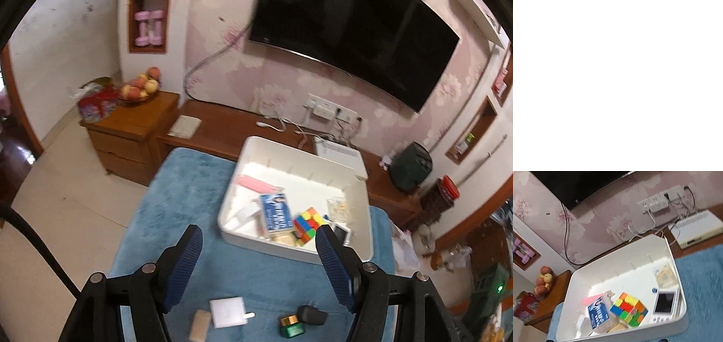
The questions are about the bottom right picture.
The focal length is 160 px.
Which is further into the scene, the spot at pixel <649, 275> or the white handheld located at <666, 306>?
The spot at pixel <649, 275>.

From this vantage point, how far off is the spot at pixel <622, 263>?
Approx. 0.462m.

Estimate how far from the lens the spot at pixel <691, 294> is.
Approx. 0.318m.

